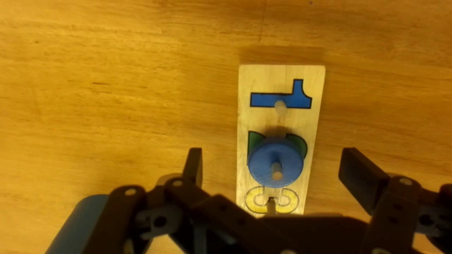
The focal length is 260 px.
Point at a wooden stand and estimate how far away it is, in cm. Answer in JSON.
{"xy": [279, 73], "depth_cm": 16.0}
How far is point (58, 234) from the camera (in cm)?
20.6
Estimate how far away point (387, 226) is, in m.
0.081
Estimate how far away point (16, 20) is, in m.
0.173
